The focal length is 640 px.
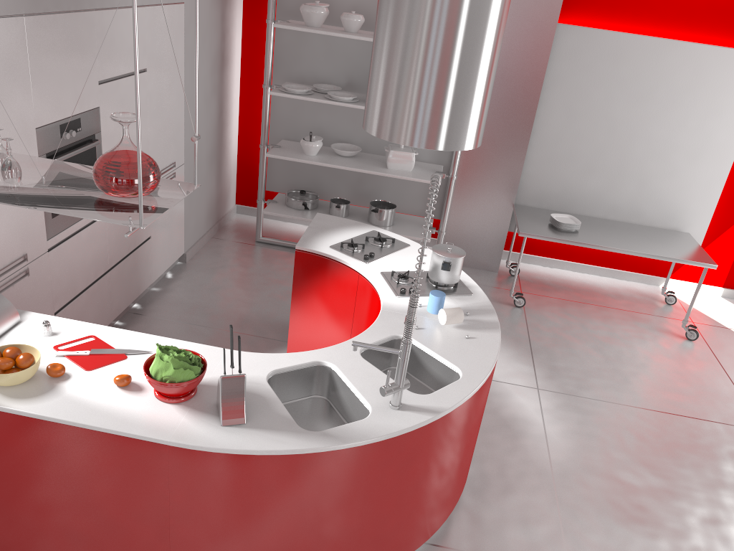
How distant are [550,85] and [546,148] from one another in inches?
20.9

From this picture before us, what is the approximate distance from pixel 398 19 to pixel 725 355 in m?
3.91

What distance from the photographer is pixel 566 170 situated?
18.3 ft

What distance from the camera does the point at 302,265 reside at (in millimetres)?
3835

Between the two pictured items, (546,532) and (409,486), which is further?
(546,532)

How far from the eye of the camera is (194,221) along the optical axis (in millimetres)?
5426

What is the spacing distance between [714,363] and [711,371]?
16 cm

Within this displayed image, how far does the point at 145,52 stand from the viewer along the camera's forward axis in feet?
13.3

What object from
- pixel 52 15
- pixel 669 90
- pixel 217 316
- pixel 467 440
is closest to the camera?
pixel 467 440

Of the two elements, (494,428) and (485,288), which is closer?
(494,428)

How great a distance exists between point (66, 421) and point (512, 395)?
2.86 m

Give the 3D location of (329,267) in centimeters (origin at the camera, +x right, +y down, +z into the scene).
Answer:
(-22, -4, 377)

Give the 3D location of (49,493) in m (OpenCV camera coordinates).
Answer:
(-1.19, 0.81, 2.38)

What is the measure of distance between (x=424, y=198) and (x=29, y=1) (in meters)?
3.66

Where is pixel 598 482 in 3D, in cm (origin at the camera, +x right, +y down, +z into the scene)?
(130, 116, 356)

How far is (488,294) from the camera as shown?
555 cm

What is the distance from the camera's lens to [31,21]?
2.92 m

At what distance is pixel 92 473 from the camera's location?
2.30m

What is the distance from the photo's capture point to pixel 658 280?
6160 mm

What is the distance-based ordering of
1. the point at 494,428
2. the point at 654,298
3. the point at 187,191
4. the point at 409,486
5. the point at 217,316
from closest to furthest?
the point at 187,191 → the point at 409,486 → the point at 494,428 → the point at 217,316 → the point at 654,298

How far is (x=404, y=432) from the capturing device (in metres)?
2.40

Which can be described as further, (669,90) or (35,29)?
(669,90)

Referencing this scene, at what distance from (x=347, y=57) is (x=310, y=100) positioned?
0.67m
